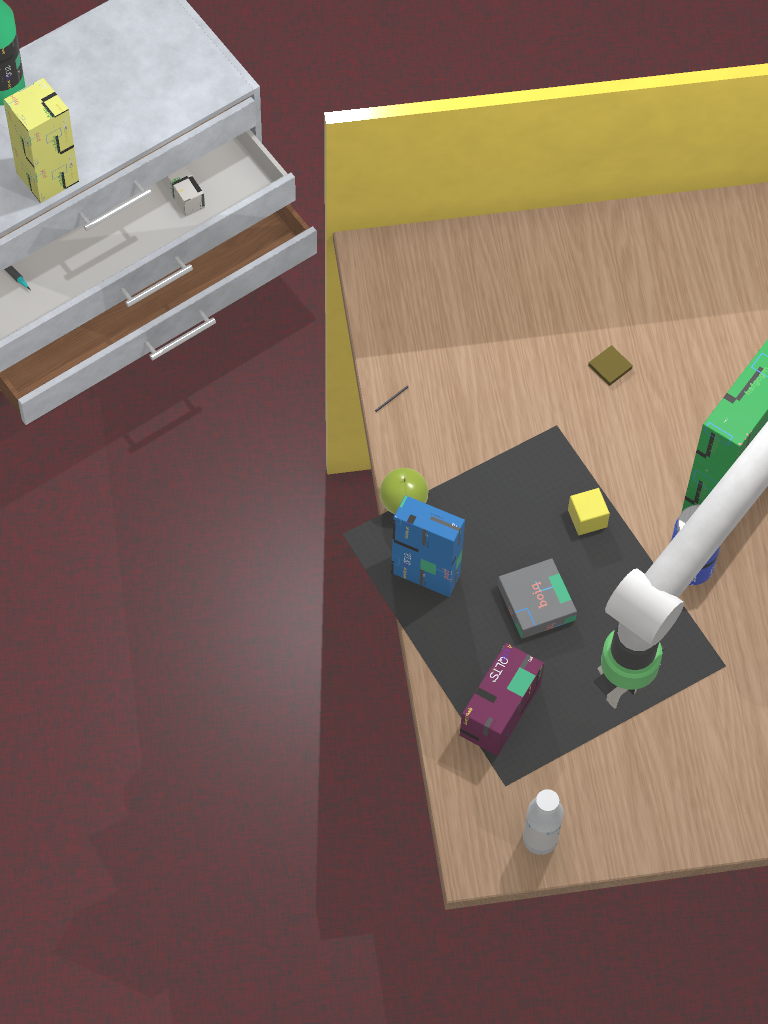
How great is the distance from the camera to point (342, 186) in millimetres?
3956

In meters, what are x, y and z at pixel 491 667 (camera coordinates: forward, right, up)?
(3.640, 0.146, -0.211)

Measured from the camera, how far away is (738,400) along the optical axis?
3588mm

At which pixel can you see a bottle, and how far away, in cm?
[543,823], 350.7 cm

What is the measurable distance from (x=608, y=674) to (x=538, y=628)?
0.496 meters

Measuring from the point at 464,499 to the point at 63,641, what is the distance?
1008 millimetres

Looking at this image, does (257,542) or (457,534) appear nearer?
(457,534)

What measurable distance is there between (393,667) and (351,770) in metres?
0.201

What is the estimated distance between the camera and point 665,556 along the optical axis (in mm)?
3127

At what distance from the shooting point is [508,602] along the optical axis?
3.750 meters

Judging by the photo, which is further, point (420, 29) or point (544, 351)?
point (420, 29)

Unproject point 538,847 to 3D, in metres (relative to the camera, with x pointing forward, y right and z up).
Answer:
(3.575, 0.206, -0.446)

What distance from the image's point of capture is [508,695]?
362.1cm

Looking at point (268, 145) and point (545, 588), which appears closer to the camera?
point (545, 588)

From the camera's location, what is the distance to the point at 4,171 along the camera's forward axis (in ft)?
14.701

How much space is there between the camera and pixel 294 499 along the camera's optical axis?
15.437ft

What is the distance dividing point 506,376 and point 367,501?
0.809 metres

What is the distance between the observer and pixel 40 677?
4538 millimetres
